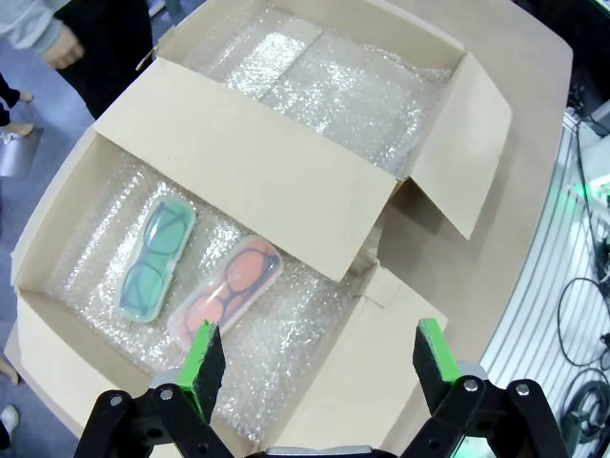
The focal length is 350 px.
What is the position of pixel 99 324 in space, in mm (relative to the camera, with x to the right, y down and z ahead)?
(-275, 121, 397)

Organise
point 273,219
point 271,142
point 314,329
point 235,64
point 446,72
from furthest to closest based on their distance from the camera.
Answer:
point 235,64
point 446,72
point 314,329
point 271,142
point 273,219

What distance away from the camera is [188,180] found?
0.35 m

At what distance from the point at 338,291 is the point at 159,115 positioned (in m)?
0.30

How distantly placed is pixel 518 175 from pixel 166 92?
53.0 centimetres

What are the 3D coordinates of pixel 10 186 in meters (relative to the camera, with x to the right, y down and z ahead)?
(-1.609, -0.261, 1.382)

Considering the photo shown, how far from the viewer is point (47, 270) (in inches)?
15.27

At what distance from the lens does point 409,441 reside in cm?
38.2

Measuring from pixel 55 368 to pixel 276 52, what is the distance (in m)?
0.55

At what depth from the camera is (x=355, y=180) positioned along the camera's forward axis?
353 millimetres

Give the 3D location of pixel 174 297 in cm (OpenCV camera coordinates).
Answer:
(-16.4, 7.9, 41.2)

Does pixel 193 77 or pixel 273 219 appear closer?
pixel 273 219

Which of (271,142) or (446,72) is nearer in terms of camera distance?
(271,142)

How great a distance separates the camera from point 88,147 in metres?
0.36

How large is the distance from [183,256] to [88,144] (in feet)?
0.62

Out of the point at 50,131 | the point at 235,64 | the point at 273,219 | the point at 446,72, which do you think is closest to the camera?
the point at 273,219

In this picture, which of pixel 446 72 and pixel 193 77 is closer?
pixel 193 77

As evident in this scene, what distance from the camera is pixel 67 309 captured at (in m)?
0.40

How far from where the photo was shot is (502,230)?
0.46m

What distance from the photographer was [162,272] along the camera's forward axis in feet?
1.32

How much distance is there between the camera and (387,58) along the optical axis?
500mm

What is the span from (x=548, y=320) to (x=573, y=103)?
60.7 cm

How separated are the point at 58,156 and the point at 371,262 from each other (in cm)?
176.7
